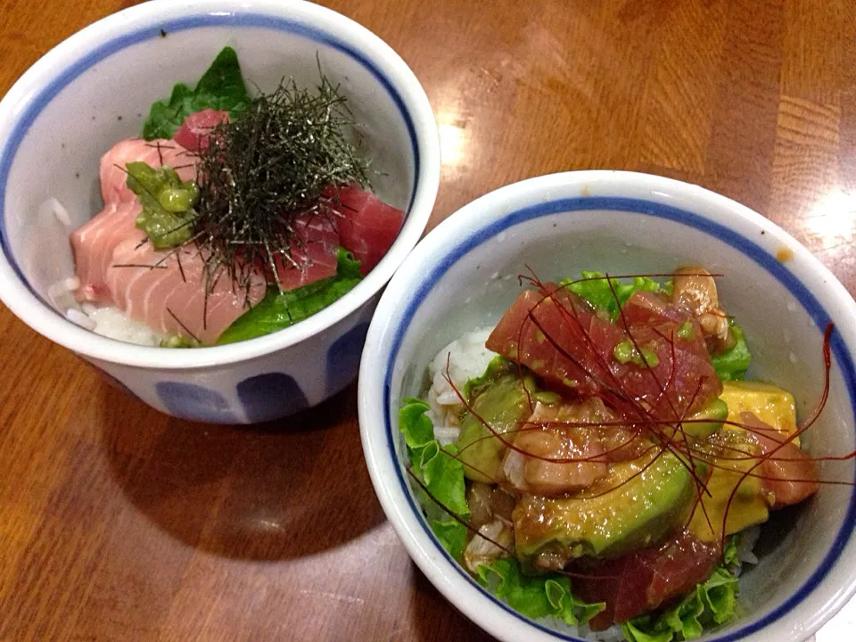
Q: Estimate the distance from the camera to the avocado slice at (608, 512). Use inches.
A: 10 in
